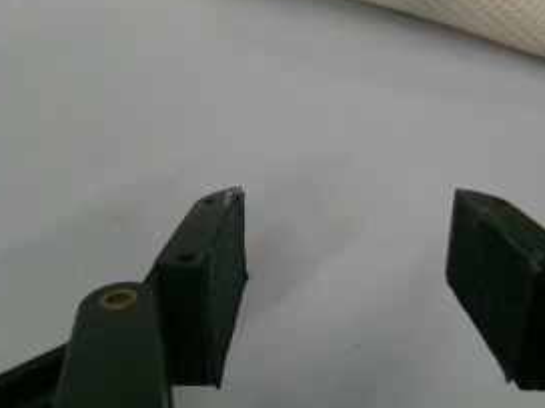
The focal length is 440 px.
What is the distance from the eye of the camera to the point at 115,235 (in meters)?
0.13

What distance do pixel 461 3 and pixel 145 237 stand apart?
16.3 cm

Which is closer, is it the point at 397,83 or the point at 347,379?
the point at 347,379

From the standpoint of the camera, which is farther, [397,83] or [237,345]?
[397,83]

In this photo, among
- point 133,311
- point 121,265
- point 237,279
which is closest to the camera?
point 133,311

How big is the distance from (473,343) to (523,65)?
0.439 feet

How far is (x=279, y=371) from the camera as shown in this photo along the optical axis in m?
0.13

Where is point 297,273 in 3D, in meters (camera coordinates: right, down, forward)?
(0.008, 0.022, 0.139)

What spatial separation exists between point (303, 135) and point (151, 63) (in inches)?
2.31

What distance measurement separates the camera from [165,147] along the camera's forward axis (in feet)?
0.48

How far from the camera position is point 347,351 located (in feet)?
0.44

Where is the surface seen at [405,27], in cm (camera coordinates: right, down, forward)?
(5.9, -7.8, 18.8)

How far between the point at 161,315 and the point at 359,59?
0.459 ft

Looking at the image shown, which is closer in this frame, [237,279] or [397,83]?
[237,279]

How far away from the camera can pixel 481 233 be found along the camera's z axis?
3.34 inches

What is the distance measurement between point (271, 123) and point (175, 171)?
3.9 cm

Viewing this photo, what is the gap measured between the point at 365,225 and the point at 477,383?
0.06m

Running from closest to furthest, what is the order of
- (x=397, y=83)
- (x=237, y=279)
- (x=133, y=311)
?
(x=133, y=311)
(x=237, y=279)
(x=397, y=83)

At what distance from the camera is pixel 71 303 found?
0.407 ft

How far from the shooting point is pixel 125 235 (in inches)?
5.26

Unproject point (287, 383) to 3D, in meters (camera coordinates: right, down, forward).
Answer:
(0.005, 0.053, 0.126)

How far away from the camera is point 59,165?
13.8cm

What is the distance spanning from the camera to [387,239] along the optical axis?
0.15m
